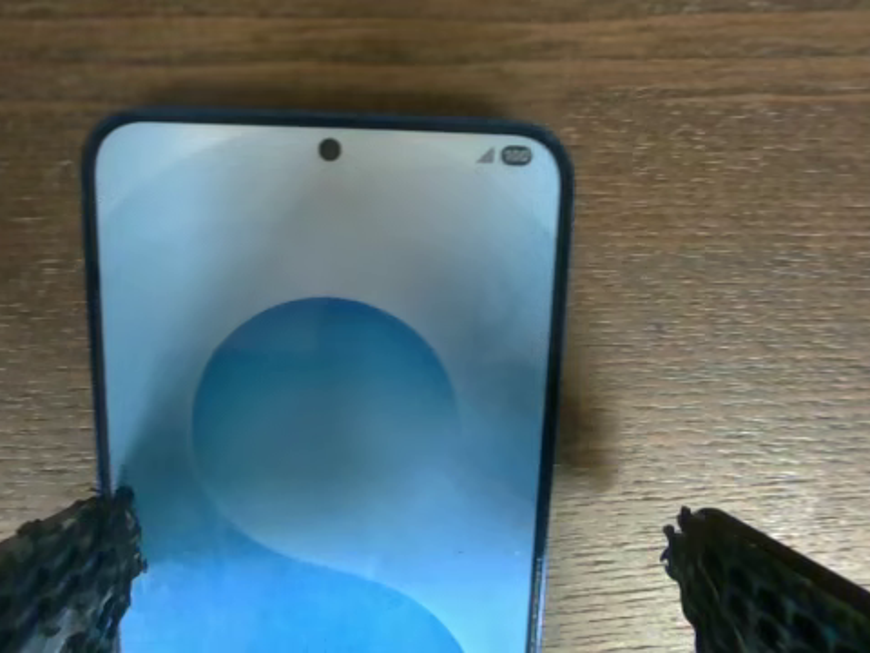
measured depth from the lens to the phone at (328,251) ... 95 mm.
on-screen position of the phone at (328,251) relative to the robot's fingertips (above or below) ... Above.
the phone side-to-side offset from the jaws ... 13 mm left.
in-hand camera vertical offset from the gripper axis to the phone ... 41 mm up.
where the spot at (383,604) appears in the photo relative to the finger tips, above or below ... Below.
